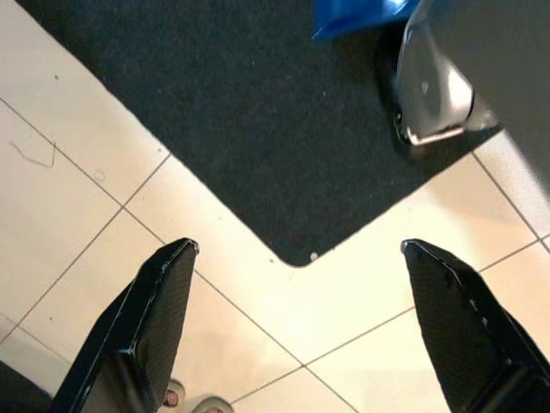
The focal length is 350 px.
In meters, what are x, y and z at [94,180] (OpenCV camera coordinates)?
(-0.410, -0.060, 0.782)

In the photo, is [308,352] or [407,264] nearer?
[407,264]

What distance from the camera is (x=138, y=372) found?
6.9cm

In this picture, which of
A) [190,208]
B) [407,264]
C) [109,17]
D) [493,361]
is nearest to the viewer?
[493,361]

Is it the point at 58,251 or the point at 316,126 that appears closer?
the point at 316,126

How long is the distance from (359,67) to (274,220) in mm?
333

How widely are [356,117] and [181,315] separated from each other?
578 mm

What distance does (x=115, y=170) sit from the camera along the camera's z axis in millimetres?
759

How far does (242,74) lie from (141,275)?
1.938ft

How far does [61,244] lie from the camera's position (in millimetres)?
884

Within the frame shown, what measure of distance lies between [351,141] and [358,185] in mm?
87

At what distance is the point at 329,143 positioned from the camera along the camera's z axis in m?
0.645

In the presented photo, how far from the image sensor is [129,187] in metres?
0.768

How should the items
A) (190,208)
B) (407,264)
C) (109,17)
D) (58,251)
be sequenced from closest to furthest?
(407,264)
(109,17)
(190,208)
(58,251)

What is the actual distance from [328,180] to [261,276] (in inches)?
10.99

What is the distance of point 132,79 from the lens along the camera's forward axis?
2.160 feet

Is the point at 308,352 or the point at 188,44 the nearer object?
the point at 188,44

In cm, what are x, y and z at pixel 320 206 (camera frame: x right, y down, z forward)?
(8.5, 0.0, 70.2)

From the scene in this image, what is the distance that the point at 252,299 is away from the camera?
0.842 meters

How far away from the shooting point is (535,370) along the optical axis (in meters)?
0.068

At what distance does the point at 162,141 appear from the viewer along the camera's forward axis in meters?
0.688

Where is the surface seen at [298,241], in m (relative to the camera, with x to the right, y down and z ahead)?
(0.044, 0.073, 0.741)

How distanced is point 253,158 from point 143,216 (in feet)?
0.982
